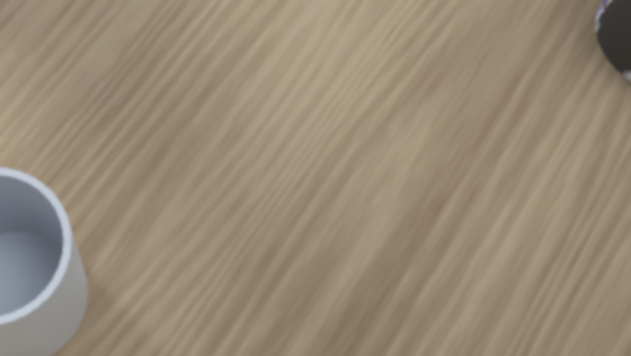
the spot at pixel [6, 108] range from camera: 49.5 centimeters
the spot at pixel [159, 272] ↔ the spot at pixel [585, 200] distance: 21.3 centimeters
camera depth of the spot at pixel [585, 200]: 51.6 centimeters
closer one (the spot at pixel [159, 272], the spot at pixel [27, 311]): The spot at pixel [27, 311]
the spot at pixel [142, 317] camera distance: 46.5 centimeters
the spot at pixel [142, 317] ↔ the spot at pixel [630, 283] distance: 23.3 centimeters
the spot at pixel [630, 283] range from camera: 50.3 centimeters
